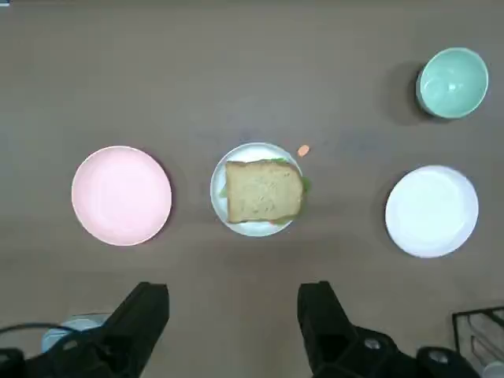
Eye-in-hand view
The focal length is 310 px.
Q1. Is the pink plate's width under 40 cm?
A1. Yes.

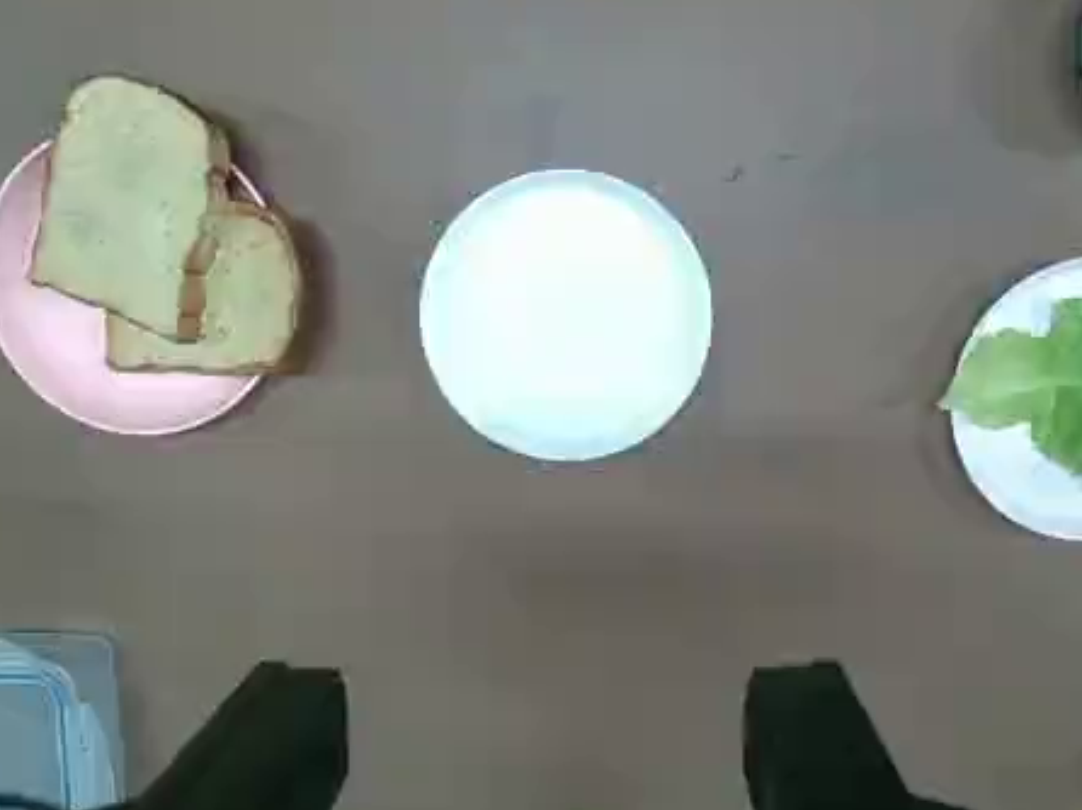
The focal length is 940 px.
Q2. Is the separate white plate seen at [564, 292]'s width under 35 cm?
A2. Yes.

